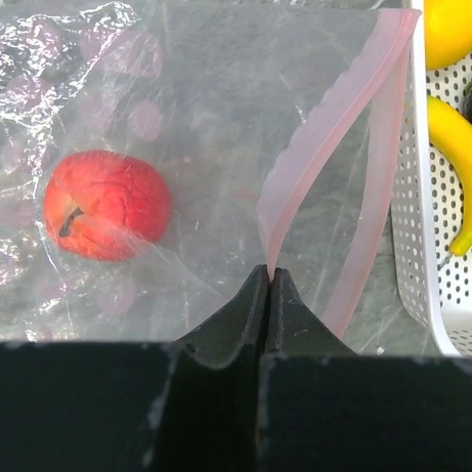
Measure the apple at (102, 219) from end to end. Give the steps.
Real size ≈ 6.6 cm
Edges: (92, 258), (121, 156)
Apparent size = √((121 − 92)² + (258 − 156)²) = 106 px
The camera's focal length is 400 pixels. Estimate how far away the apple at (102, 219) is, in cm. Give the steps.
Depth = focal length × real size / apparent size = 400 × 6.6 / 106 = 24.9 cm
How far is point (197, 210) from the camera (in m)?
0.321
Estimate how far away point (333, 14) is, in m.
0.350
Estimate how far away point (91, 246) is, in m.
0.241
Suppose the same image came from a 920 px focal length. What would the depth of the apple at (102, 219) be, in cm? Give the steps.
Depth = focal length × real size / apparent size = 920 × 6.6 / 106 = 57.3 cm
